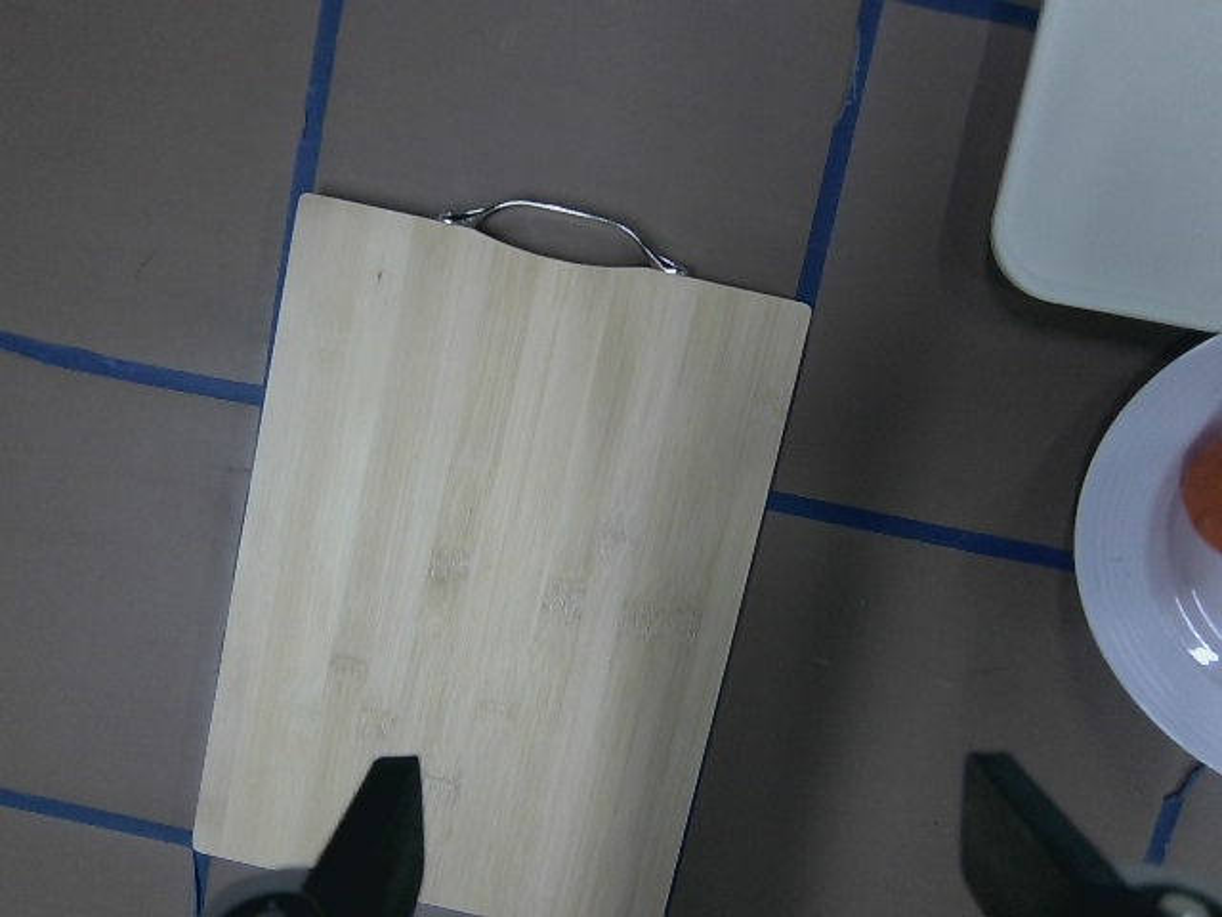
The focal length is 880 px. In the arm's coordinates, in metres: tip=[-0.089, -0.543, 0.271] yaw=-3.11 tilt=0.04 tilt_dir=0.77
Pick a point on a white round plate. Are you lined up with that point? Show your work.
White round plate: pixel (1148, 574)
Going straight down, the gripper lands at: (658, 511)
Error right in the picture ≈ 0.230 m
Error up in the picture ≈ -0.030 m
Picture right, in the arm's axes = (cos(yaw), sin(yaw)) = (cos(-3.11), sin(-3.11)) = (-1.000, -0.032)
Picture up, in the arm's axes = (-sin(yaw), cos(yaw)) = (0.032, -1.000)
Move = error right × picture right + error up × picture up = 0.230 × (-1.000, -0.032) + (-0.030) × (0.032, -1.000) = (-0.231, 0.023) m
Goal = tip + move = (-0.089, -0.543) + (-0.231, 0.023) = (-0.320, -0.520) m
Distance to move = √((-0.231)² + 0.023²) = 0.232 m
Lined up (within 0.02 m)? 0.232 ≥ 0.02, so no
